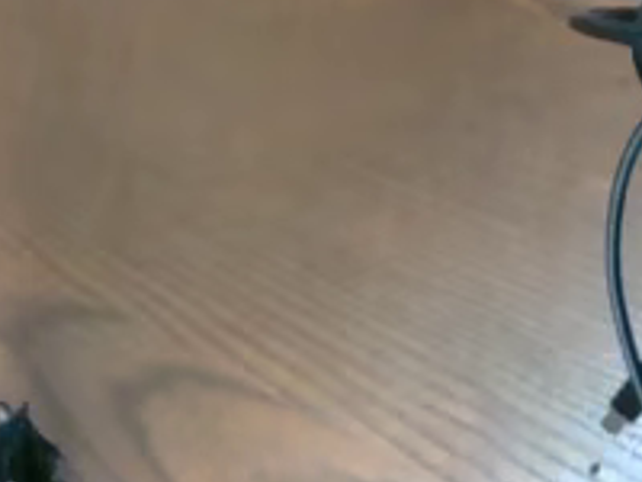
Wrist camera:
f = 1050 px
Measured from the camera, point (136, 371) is 524 mm away.
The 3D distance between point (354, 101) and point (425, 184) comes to 50 mm.
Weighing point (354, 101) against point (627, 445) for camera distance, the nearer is point (627, 445).
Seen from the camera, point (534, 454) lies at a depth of 376 mm.
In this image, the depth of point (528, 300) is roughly 375 mm.
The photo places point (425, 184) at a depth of 405 mm.
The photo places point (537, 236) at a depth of 371 mm.
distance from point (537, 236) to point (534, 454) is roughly 78 mm
